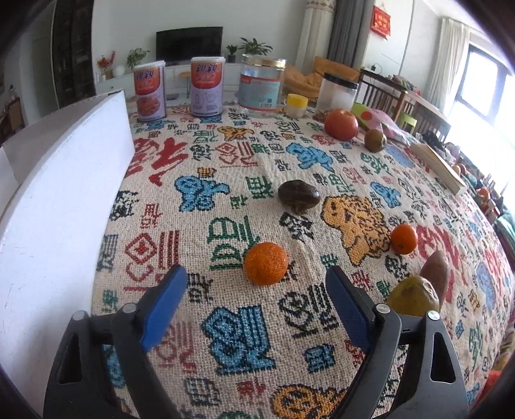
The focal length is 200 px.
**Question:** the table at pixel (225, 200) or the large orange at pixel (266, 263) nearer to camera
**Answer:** Going with the large orange.

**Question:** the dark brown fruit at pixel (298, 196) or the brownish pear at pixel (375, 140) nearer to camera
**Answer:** Going with the dark brown fruit.

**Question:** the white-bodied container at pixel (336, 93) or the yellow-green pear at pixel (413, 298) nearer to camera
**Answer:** Going with the yellow-green pear.

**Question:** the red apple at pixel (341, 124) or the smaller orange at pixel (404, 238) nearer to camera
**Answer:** Going with the smaller orange.

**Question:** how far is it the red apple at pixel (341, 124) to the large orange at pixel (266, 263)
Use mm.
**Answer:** ~319 millimetres

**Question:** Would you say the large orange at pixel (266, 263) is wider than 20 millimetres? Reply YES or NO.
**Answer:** YES.

